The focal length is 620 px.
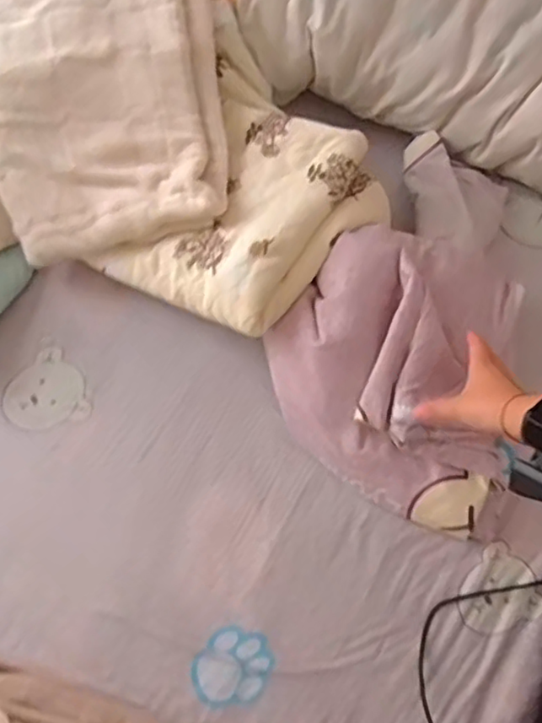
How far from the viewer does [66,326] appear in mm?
813

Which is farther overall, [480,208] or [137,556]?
[480,208]

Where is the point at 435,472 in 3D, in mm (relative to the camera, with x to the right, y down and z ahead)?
(193, 131, 722)

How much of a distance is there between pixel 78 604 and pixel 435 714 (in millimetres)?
421

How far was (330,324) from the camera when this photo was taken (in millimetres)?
692

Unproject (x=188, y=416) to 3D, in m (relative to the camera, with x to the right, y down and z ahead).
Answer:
(-0.103, 0.069, 0.777)

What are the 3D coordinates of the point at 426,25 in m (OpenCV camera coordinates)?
(0.183, -0.394, 0.753)

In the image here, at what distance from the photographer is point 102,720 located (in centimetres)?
64.2

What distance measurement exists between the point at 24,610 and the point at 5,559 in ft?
0.21

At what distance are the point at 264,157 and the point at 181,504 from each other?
0.43 meters

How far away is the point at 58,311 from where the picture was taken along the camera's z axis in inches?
32.27

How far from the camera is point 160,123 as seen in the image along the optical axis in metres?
0.76

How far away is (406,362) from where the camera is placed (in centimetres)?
68.1

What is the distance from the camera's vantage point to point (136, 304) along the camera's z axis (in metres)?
0.81

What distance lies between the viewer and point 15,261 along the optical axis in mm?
797

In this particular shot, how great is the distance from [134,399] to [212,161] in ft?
1.00

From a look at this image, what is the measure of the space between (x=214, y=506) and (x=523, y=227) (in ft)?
1.84

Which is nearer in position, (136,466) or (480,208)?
(136,466)

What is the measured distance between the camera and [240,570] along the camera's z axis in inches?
28.48

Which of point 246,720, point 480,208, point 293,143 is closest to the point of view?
point 246,720

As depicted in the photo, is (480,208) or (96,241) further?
(480,208)

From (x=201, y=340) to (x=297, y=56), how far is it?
37.5cm

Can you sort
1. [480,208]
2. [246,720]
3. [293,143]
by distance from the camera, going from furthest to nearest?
[480,208]
[293,143]
[246,720]
